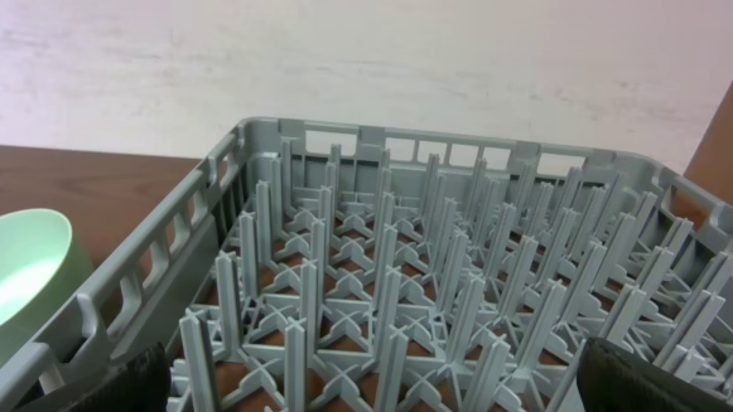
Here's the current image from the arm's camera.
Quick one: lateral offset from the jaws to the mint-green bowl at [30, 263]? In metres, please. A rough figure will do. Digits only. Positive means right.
-0.26
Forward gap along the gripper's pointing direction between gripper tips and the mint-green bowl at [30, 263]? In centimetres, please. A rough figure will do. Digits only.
20
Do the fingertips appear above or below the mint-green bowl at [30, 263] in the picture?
below
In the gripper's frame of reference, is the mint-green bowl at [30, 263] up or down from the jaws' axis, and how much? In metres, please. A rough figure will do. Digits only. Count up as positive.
-0.08
